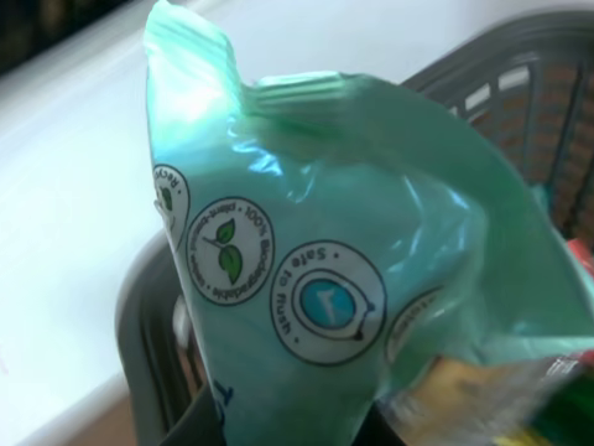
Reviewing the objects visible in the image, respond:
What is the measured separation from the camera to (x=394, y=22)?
491 millimetres

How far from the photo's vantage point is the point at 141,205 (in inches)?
17.29

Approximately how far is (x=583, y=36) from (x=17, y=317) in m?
0.58

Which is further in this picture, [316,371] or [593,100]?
[593,100]

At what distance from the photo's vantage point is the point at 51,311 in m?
0.44

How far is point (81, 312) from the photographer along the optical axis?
1.496 feet

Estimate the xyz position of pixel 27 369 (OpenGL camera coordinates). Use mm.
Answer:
(-315, -172, -459)

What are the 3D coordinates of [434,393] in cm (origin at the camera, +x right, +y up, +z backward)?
(11.9, -14.7, -34.8)

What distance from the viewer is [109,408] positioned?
1.866 ft

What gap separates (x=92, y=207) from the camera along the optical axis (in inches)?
16.32

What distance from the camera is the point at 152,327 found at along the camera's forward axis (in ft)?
0.86

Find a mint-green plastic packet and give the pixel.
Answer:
(311, 273)

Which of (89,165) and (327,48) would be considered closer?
(89,165)

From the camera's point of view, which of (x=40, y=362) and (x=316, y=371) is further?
(x=40, y=362)

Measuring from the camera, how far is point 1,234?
0.38 m

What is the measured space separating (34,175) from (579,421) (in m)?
0.50

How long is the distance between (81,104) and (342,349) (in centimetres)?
41.1

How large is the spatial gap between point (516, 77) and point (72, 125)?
417 mm
